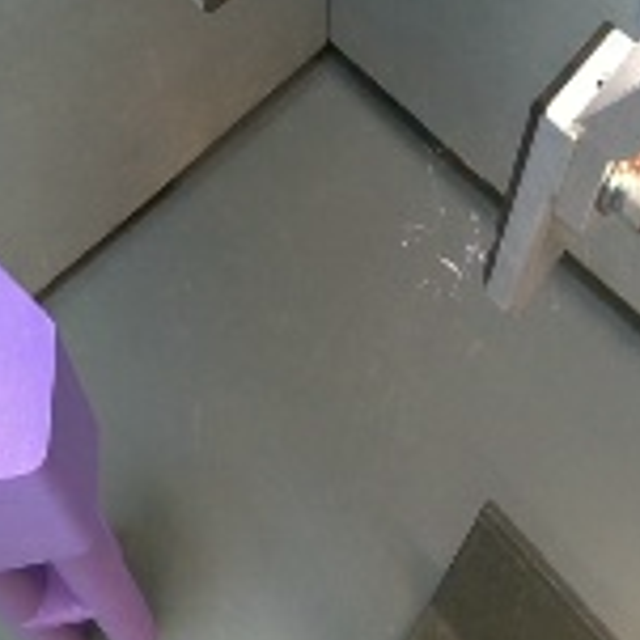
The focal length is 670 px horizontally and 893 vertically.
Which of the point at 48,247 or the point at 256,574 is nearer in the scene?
the point at 256,574

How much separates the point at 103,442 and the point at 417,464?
0.14 meters

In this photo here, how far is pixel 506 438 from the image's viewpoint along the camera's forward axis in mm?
304

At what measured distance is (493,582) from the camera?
0.831 feet

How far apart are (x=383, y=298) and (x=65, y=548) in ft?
0.65

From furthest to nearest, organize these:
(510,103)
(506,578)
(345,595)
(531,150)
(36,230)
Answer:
(510,103)
(36,230)
(345,595)
(506,578)
(531,150)

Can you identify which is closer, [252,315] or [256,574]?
[256,574]

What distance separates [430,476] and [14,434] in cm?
19.5

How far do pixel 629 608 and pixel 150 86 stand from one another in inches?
11.31

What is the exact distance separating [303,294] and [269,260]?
24mm

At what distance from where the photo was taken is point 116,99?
0.34 m

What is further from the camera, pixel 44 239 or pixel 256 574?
pixel 44 239

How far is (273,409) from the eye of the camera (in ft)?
1.01

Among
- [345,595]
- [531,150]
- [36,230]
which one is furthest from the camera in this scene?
[36,230]

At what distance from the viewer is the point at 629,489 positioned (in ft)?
0.97

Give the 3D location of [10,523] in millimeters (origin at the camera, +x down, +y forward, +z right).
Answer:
(34, 152, -70)

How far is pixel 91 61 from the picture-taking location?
325mm

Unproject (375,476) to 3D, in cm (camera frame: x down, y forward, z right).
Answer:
(5.1, 29.6, 2.4)

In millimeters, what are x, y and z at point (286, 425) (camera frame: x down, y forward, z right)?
(35, 305, -15)

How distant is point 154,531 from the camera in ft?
0.94

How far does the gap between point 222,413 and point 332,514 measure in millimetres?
61

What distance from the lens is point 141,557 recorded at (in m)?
0.28

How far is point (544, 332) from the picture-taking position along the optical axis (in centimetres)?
32.6
